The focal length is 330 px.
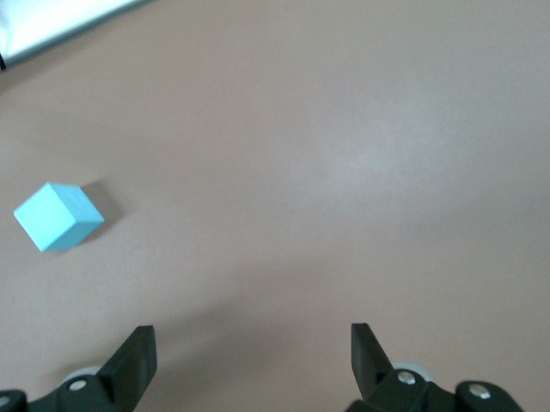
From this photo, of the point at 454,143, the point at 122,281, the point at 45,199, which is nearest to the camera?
the point at 45,199

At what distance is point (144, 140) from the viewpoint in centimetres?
45.0

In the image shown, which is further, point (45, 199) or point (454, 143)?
point (454, 143)

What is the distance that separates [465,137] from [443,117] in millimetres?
38

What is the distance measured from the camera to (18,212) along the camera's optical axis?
1.286 feet

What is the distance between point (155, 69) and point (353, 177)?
1.000ft

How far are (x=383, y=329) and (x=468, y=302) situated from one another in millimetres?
110

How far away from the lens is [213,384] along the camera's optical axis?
1.418 feet

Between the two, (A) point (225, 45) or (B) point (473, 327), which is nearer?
(B) point (473, 327)

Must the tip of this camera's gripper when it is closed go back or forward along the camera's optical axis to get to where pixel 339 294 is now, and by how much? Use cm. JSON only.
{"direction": "forward", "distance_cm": 25.9}

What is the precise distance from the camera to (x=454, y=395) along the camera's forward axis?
10.2 centimetres

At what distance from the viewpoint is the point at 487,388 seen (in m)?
0.095

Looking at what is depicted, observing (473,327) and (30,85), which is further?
(30,85)

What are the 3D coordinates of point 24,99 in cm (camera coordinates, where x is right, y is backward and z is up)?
(-35.7, -46.5, 15.3)

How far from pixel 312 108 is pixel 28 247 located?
0.431 meters

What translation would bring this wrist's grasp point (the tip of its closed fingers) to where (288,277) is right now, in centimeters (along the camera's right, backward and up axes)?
(2.5, -26.5, -3.1)

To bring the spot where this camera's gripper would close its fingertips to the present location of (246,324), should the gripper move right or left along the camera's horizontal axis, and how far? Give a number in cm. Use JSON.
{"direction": "left", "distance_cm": 2.9}

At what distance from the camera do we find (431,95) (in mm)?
421

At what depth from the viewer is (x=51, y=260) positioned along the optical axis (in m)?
0.452

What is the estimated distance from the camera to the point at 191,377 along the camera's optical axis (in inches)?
17.11

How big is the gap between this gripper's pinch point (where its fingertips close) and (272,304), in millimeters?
274

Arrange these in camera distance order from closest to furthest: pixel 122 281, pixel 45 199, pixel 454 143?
1. pixel 45 199
2. pixel 454 143
3. pixel 122 281

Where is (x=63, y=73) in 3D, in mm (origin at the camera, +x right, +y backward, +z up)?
(-301, -463, 189)

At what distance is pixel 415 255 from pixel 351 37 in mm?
294

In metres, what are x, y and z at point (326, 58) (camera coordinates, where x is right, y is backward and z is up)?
(0.065, -0.434, 0.195)

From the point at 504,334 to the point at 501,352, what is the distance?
0.022 meters

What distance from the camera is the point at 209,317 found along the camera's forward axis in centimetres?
43.5
